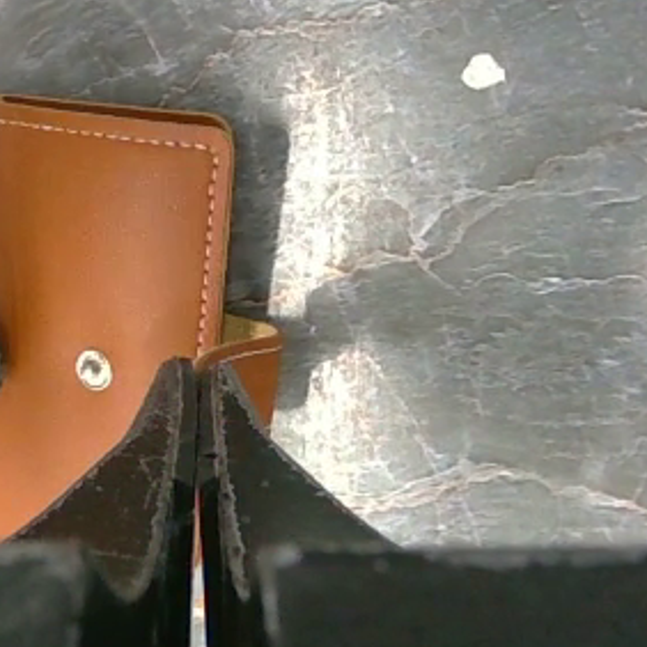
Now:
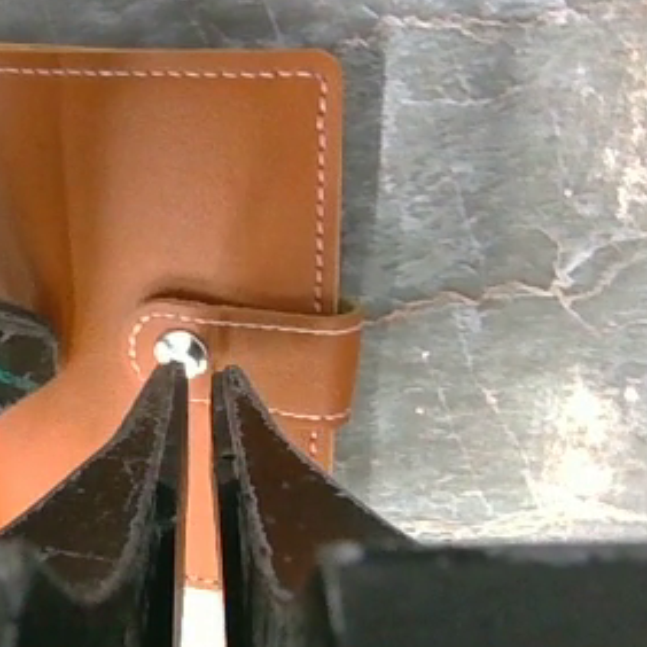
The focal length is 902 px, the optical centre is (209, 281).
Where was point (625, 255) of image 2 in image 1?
[467, 214]
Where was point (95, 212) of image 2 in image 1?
[18, 218]
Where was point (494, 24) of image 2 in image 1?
[324, 24]
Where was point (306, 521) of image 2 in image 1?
on the gripper
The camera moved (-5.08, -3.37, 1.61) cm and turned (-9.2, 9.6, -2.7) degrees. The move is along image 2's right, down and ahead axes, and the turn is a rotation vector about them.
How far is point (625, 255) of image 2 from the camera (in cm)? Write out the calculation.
Match in image 1: (467, 214)
Lens distortion: small
Without the rotation = (467, 214) rotated by (9.2, -9.6, 2.7) degrees = (320, 79)
Shift in x = 320 - 625 = -305 px
Pixels from centre = 320 - 209 = 111 px
Depth = (focal length * move right - pixels from centre * move ahead) / shift = (902 * (-5.08) - 111 * 1.61) / (-305) = (-4582.16 - 178.71) / (-305) = -4760.87 / (-305) = 15.6 cm
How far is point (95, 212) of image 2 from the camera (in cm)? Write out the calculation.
Match in image 1: (18, 218)
Lens distortion: small
Without the rotation = (18, 218) rotated by (9.2, -9.6, 2.7) degrees = (-148, 48)
Shift in x = -148 - 95 = -243 px
Pixels from centre = -148 - 209 = -357 px
Depth = (focal length * move right - pixels from centre * move ahead) / shift = (902 * (-5.08) - (-357) * 1.61) / (-243) = (-4582.16 - (-574.77)) / (-243) = -4007.39 / (-243) = 16.5 cm
